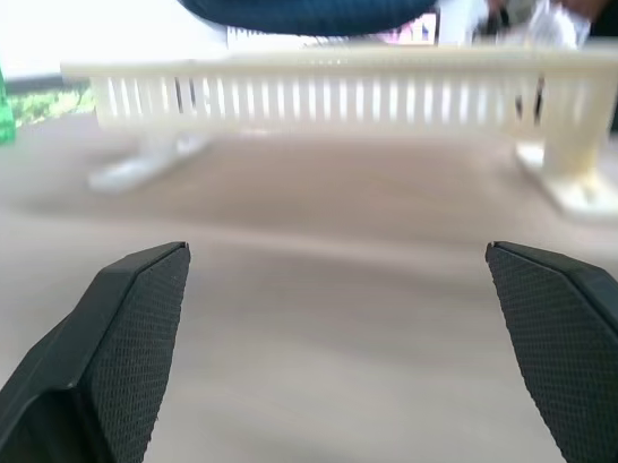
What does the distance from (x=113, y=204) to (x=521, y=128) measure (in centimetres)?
23.9

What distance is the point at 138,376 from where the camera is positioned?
71 millimetres

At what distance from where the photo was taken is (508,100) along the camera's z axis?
22.1 centimetres

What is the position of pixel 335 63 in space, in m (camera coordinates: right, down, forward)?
(0.013, -0.083, 0.219)

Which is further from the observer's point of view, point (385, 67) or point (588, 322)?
point (385, 67)

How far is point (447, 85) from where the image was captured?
0.22 metres

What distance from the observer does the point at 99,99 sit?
26.6cm

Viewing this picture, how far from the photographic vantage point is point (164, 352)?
8.4cm

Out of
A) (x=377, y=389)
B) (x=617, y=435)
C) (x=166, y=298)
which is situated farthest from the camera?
(x=377, y=389)

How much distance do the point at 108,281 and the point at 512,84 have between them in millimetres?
210

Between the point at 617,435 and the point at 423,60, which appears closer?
the point at 617,435

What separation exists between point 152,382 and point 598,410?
2.79 inches

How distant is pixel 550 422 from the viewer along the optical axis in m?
0.08

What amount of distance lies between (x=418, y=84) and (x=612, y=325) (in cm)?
17.9

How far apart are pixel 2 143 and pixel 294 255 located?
371 millimetres

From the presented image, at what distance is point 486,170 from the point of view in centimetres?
32.4

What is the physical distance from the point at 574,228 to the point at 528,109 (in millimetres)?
71

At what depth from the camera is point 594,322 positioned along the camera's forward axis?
0.07 metres

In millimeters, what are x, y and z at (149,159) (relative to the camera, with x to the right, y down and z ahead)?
(-121, -55, 334)

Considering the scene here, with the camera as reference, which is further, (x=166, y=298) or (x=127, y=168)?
(x=127, y=168)

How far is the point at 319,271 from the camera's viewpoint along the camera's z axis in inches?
7.77

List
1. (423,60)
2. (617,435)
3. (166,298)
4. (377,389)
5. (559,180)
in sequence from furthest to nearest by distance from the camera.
(559,180), (423,60), (377,389), (166,298), (617,435)

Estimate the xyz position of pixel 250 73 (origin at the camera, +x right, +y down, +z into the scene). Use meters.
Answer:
(-0.031, -0.084, 0.232)
